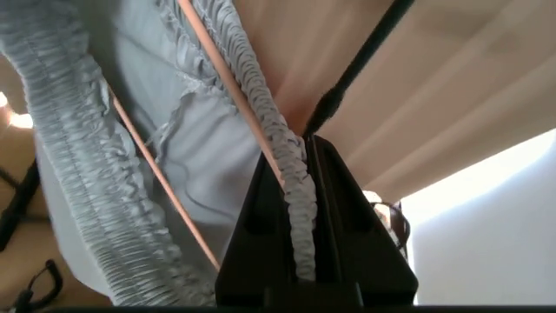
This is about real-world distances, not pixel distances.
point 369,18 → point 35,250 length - 1155 mm
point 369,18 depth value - 636 mm
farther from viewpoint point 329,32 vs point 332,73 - Point 332,73
